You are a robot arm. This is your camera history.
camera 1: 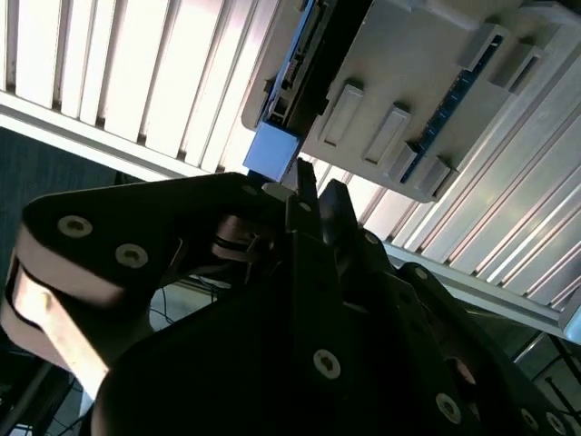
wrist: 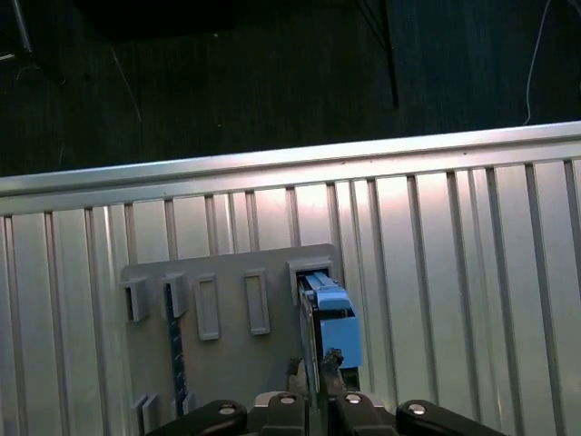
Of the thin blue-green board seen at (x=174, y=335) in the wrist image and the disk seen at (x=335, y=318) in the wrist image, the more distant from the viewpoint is the thin blue-green board.
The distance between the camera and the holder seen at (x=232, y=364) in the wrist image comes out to thirty-four centimetres.
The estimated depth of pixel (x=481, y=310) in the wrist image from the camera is thirty-five centimetres.
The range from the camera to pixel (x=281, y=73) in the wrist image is one hundred seventeen centimetres.
